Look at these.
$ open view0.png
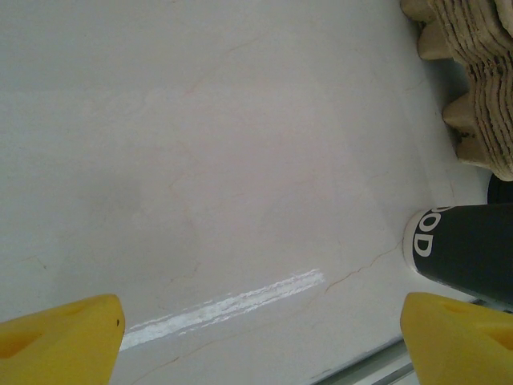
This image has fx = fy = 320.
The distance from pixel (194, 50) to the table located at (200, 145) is 62 mm.
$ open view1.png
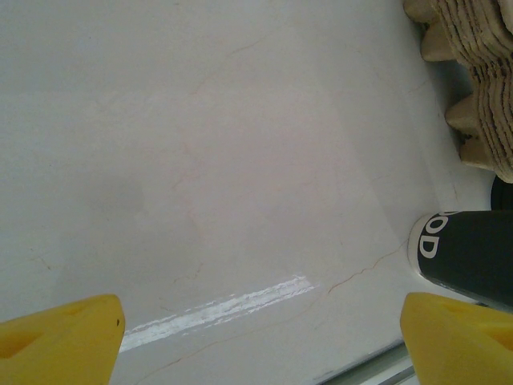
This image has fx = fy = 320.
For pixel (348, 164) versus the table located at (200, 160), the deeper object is pixel (348, 164).
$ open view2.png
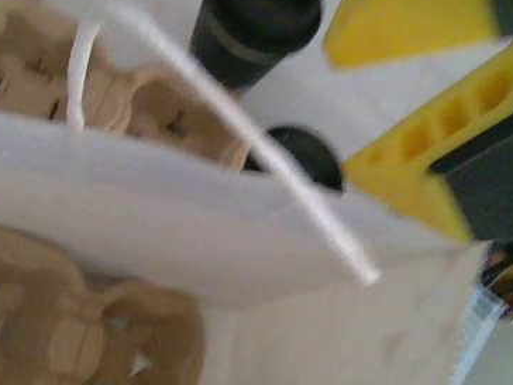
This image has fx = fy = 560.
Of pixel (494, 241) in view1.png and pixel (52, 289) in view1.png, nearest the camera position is pixel (52, 289) in view1.png.
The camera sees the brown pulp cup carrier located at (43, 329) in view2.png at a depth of 314 mm.
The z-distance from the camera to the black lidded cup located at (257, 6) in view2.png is 386 mm.
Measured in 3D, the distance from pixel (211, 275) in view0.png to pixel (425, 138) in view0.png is 232 mm.
